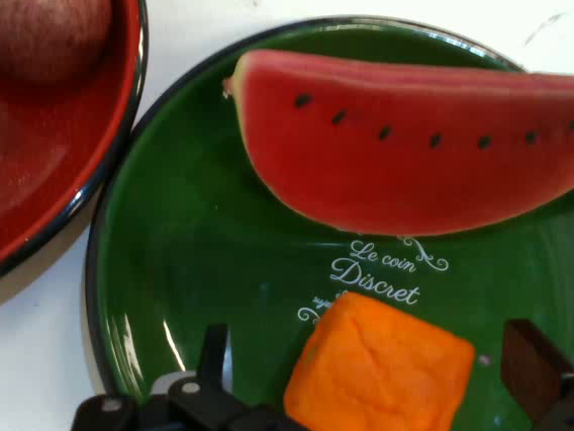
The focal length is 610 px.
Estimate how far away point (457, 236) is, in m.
0.27
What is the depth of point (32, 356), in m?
0.24
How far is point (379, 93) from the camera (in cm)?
19.8
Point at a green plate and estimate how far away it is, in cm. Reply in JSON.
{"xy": [189, 254], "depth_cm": 25.7}
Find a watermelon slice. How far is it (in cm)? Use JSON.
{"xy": [402, 159], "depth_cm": 21.7}
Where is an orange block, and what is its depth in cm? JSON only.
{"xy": [377, 380], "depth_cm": 20.3}
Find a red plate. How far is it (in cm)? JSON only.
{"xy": [28, 183], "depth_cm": 26.3}
